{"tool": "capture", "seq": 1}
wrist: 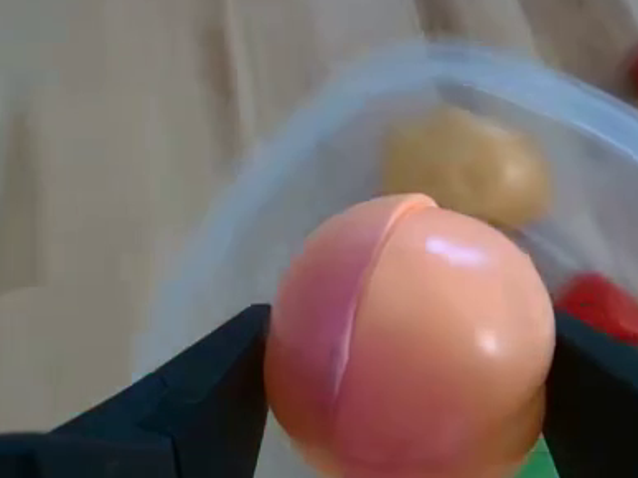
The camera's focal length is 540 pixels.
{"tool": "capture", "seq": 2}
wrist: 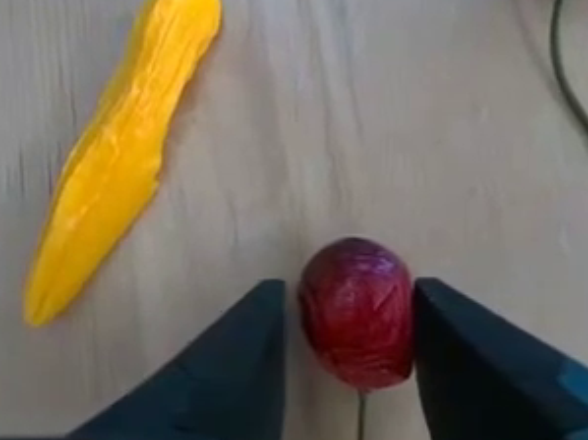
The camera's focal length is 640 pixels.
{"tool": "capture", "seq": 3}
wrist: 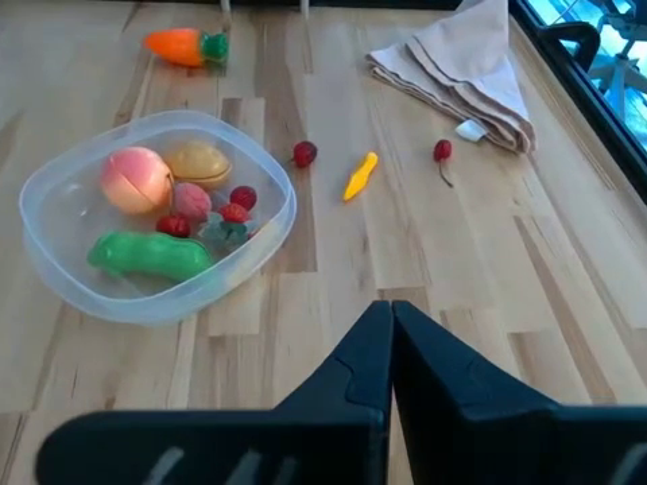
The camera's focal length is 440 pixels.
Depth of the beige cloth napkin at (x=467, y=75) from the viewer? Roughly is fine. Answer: 0.49 meters.
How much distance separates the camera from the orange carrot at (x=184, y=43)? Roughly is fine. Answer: 0.48 meters.
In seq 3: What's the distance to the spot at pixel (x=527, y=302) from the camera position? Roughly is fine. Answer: 0.32 meters.
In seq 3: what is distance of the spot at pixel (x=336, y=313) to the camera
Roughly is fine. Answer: 0.32 meters.
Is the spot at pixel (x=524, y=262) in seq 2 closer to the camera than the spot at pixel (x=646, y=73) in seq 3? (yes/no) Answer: Yes.
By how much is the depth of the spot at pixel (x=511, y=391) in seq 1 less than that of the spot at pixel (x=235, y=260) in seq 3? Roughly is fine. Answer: 0.22 meters.
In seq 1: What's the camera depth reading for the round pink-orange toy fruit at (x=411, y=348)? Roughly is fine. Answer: 0.08 meters.
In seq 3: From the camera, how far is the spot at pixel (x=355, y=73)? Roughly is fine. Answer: 0.51 meters.
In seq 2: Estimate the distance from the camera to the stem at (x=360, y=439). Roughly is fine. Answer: 0.11 meters.
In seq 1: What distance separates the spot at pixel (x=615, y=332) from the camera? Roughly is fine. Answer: 0.15 meters.
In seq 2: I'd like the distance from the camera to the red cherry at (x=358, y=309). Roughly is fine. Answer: 0.10 meters.
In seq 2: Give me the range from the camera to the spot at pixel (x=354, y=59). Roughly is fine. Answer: 0.11 meters.
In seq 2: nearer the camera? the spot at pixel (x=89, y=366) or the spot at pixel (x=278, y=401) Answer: The spot at pixel (x=278, y=401).
